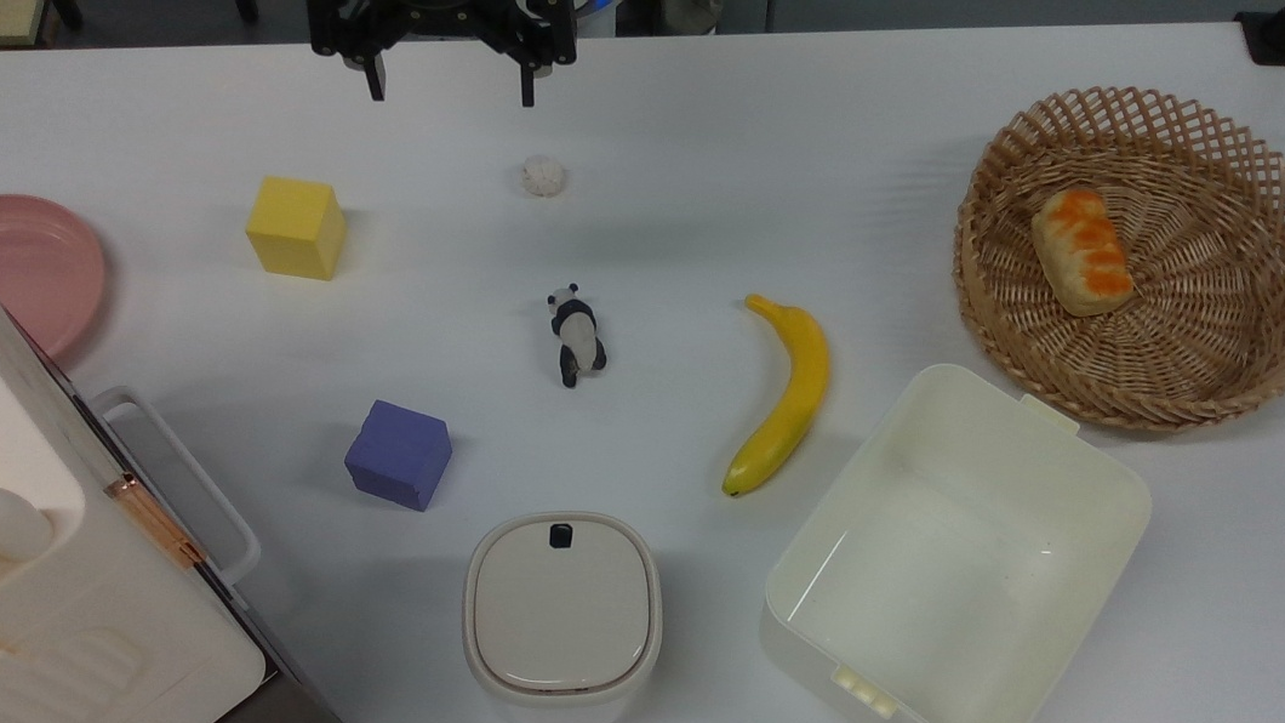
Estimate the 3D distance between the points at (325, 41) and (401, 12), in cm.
6.0
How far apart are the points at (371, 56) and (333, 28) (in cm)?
3.5
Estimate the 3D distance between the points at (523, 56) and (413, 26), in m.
0.067
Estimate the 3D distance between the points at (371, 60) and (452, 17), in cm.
7.7
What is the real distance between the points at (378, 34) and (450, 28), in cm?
4.0
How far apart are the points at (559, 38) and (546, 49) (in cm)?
1.9
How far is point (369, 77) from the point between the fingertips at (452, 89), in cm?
5.4
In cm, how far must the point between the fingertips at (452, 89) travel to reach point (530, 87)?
5.4
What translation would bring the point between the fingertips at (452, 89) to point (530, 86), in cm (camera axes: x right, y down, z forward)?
5.1, 0.5, -2.1
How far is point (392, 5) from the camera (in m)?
0.593
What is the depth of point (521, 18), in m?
0.629
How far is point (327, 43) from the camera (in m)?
0.620
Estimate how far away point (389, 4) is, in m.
0.592
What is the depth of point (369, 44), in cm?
62.2
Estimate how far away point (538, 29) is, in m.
0.637
